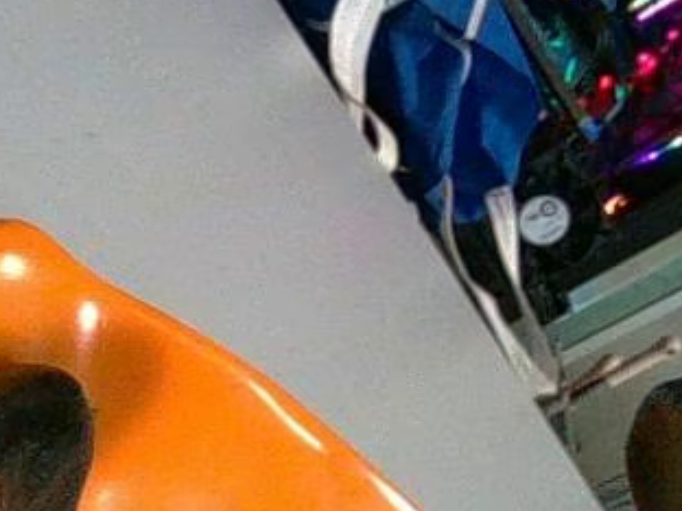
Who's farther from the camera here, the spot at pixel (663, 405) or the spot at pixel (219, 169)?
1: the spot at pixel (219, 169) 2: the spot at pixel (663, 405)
1

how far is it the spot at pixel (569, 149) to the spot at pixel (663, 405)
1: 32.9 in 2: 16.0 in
1

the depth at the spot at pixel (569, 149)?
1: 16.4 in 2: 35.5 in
2

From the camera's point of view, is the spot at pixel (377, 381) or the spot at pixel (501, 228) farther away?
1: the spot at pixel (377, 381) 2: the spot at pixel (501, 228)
2

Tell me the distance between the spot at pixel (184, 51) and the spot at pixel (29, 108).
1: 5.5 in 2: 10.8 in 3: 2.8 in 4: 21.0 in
1

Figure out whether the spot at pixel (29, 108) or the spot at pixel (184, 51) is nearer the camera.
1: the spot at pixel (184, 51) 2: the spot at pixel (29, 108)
2

